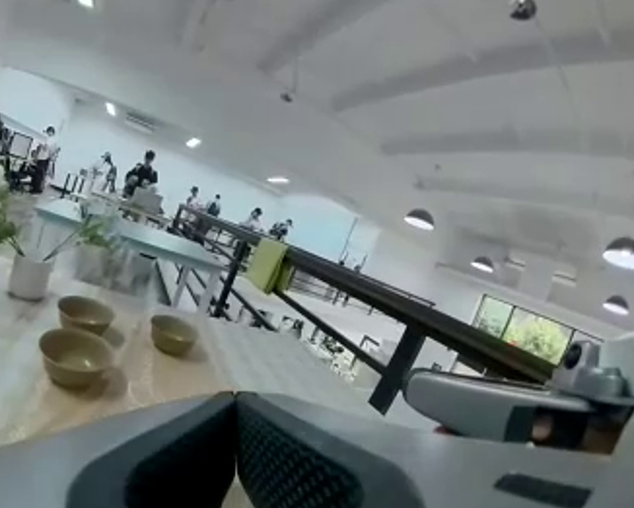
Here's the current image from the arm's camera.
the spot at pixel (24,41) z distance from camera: 2.1 m
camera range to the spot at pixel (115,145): 4.2 m
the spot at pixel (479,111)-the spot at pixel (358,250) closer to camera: the spot at pixel (479,111)
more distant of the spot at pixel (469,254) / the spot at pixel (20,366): the spot at pixel (469,254)
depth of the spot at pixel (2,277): 0.4 m
